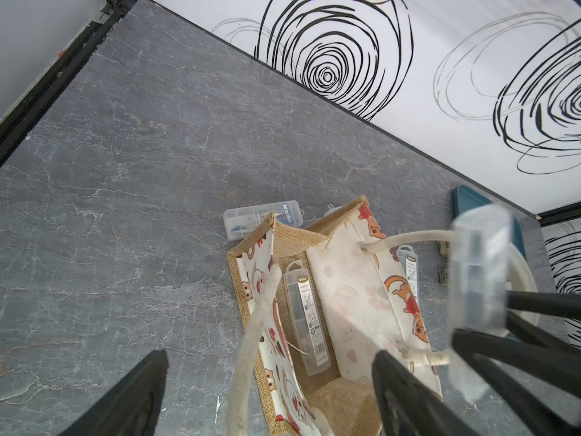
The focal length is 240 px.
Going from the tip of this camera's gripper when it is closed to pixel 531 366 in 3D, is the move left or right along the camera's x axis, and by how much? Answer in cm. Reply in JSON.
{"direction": "right", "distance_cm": 13.9}

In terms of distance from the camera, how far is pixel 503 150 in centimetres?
62.9

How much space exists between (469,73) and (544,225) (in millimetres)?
563

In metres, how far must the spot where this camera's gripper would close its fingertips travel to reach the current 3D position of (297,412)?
0.18

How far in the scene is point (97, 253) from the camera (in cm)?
27.4

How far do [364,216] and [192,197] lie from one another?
23.6 centimetres

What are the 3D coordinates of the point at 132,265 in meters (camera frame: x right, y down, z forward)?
(-0.197, 0.055, 0.287)

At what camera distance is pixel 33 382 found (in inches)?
8.59

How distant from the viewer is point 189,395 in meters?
0.27

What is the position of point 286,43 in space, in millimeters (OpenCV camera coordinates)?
(-11, -332, 502)

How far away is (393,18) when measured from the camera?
0.45 m

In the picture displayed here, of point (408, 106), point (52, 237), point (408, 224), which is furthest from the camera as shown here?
point (408, 106)

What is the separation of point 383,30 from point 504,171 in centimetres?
48.0

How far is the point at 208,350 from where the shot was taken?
11.59 inches

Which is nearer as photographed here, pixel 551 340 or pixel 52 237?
pixel 551 340

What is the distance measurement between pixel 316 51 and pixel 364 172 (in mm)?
253

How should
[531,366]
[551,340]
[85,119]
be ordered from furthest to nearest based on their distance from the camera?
[85,119]
[551,340]
[531,366]

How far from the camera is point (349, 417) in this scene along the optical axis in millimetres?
232

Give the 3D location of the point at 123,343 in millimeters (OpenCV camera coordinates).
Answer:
(-190, 133, 259)

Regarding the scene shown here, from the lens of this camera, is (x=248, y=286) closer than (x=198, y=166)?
Yes

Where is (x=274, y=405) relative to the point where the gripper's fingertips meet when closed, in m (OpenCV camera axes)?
(-0.013, 0.169, 0.209)

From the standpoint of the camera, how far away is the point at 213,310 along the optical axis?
31.1 cm

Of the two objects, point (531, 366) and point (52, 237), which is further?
point (52, 237)

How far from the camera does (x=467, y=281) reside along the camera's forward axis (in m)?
0.16

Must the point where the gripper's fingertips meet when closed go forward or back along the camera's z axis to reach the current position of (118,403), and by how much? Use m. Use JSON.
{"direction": "back", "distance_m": 0.033}

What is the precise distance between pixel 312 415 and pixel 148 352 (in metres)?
0.20

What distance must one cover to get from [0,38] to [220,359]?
471mm
